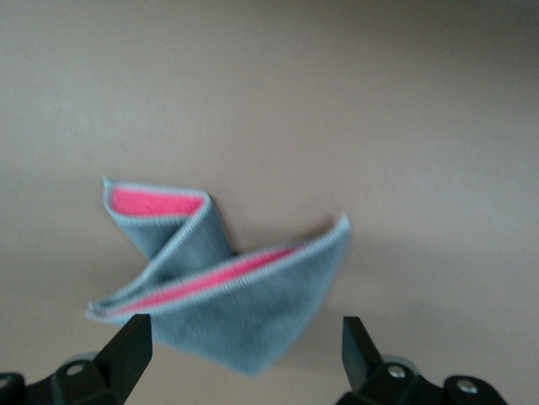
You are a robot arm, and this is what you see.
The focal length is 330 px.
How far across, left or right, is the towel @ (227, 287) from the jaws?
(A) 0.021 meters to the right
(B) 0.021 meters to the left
B
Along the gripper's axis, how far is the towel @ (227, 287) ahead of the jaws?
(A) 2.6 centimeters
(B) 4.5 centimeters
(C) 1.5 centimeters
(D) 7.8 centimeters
D
